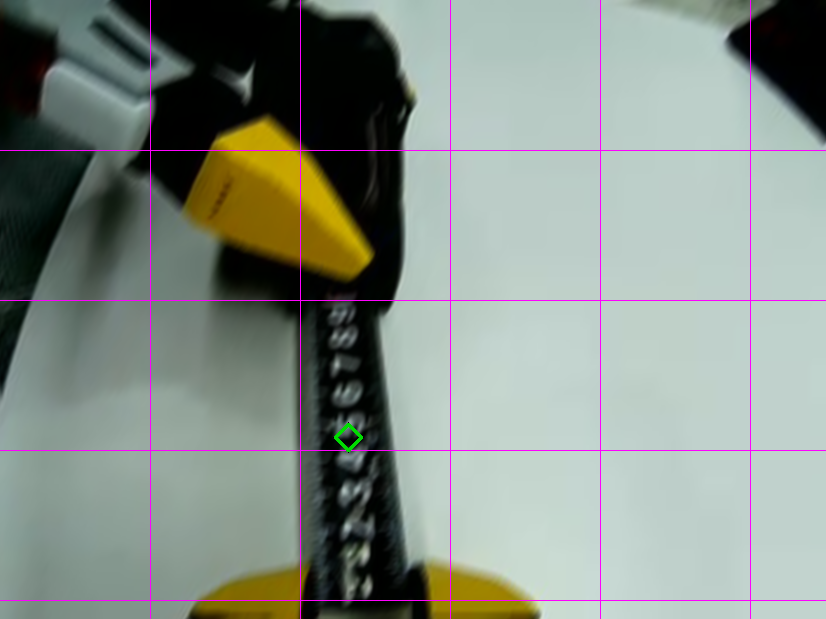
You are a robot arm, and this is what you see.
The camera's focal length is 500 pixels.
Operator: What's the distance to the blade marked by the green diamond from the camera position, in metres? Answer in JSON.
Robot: {"answer_m": 0.132}
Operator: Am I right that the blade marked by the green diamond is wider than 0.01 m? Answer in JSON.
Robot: {"answer": true}
